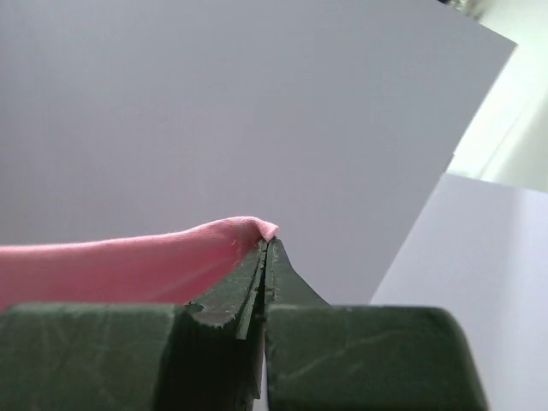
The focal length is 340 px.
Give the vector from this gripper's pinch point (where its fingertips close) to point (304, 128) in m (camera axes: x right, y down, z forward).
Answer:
(0.059, -0.191, 0.621)

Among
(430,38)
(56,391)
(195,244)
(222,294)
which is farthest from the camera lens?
(430,38)

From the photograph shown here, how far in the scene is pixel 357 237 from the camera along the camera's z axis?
0.812 m

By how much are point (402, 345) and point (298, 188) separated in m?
0.771

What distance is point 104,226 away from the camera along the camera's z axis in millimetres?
868

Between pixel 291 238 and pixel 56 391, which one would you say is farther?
pixel 291 238

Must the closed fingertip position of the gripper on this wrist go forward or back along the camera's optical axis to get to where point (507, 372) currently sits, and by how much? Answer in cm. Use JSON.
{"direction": "forward", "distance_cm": 36.9}

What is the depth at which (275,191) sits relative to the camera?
0.806 m

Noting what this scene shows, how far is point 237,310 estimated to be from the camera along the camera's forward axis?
0.073 meters

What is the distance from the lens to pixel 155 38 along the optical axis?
763 mm

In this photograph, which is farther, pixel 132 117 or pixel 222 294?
pixel 132 117

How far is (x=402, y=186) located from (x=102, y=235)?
761 mm

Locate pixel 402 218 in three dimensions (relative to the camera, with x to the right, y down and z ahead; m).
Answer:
(0.287, 0.035, 0.793)

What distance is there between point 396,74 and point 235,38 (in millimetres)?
366

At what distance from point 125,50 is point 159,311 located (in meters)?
0.897

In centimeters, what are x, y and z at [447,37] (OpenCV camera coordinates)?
(35.1, -35.1, 70.3)

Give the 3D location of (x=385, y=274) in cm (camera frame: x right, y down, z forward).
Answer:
(25.9, 17.4, 83.0)

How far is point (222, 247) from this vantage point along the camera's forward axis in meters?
0.149

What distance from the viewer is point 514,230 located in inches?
23.84

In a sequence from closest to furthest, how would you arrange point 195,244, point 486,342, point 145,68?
point 195,244, point 486,342, point 145,68

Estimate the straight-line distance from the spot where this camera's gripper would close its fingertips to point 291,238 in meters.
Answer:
0.682

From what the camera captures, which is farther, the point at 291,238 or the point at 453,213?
the point at 291,238

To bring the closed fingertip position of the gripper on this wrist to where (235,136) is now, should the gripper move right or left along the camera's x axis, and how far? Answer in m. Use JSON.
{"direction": "left", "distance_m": 0.100}

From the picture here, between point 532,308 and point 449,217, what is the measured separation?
0.832ft

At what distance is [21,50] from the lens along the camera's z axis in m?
0.795

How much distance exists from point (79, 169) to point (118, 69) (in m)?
0.267

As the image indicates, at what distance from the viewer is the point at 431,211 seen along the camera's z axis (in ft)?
2.593
